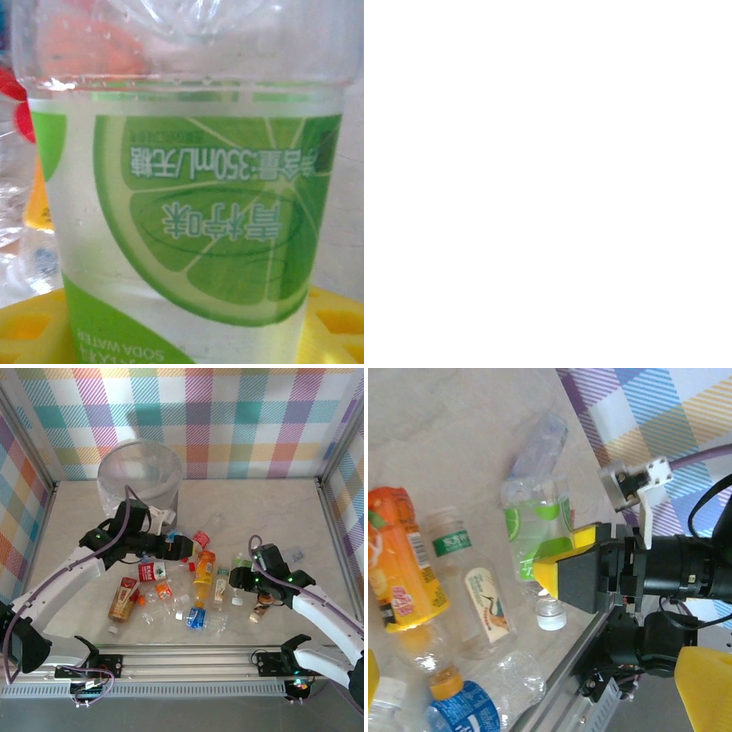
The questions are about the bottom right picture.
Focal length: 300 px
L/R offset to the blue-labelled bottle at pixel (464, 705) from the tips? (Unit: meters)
left 0.055 m
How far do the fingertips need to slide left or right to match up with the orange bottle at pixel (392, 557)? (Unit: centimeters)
left 11.4 cm
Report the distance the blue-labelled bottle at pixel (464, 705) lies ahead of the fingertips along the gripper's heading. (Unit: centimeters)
11.6 cm
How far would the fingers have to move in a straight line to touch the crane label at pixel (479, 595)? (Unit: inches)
8.5 in
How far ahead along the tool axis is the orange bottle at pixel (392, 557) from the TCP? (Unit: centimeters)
16.0 cm
